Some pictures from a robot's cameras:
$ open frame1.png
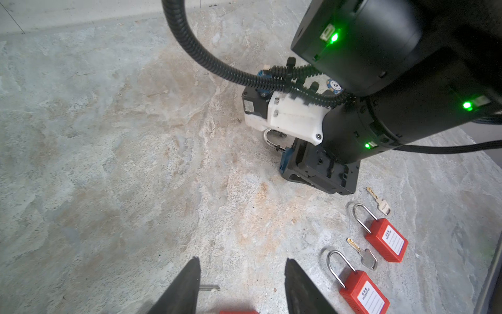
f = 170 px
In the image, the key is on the right.
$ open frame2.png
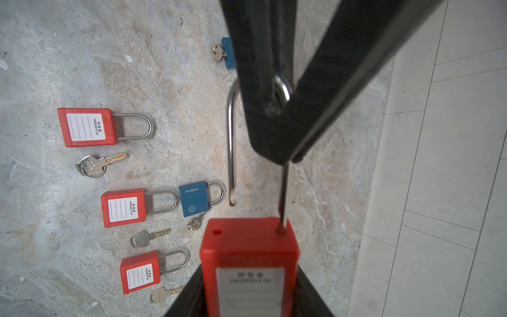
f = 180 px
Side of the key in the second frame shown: left.
